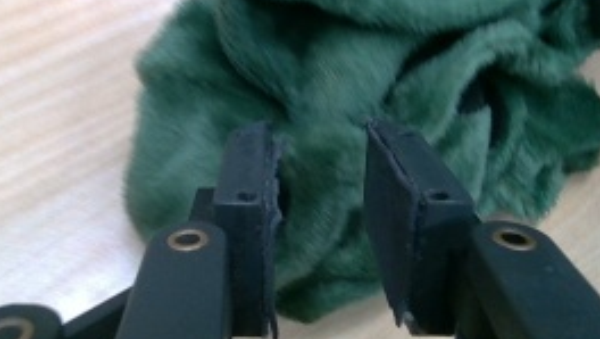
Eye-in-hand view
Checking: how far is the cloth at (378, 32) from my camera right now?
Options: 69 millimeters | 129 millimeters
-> 129 millimeters
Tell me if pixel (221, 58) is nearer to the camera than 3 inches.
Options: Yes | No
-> No
